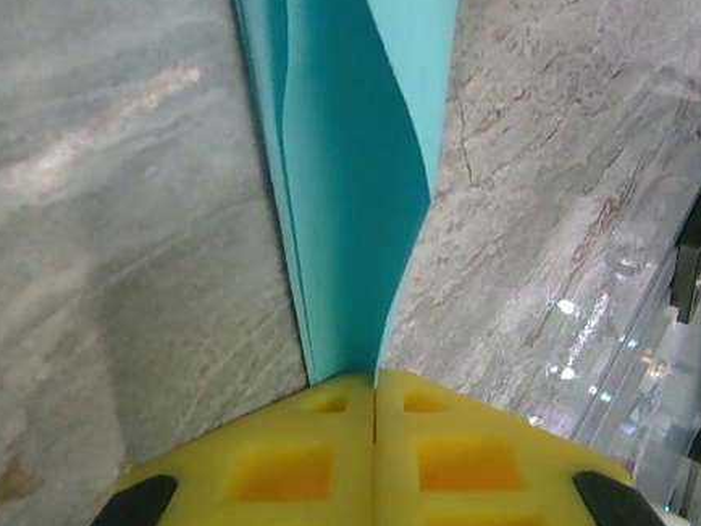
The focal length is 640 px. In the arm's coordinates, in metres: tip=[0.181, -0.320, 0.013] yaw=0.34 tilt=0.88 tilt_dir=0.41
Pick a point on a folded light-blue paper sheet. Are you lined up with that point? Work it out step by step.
Folded light-blue paper sheet: at (360, 105)
Spot straight below the gripper: (351, 398)
Offset right in the image ≈ -0.004 m
Offset up in the image ≈ 0.047 m
Image right, in the arm's axes = (cos(yaw), sin(yaw)) = (cos(0.34), sin(0.34)) = (0.943, 0.333)
Image up, in the arm's axes = (-sin(yaw), cos(yaw)) = (-0.333, 0.943)
Move = offset right * image right + offset up * image up = -0.004 * (0.943, 0.333) + 0.047 * (-0.333, 0.943) = (-0.019, 0.043) m
Goal = tip + move = (0.181, -0.320) + (-0.019, 0.043) = (0.162, -0.277) m
Length of the move = sqrt((-0.019)^2 + 0.043^2) = 0.047 m
Lined up (within 0.02 m)? 0.047 >= 0.02, so no
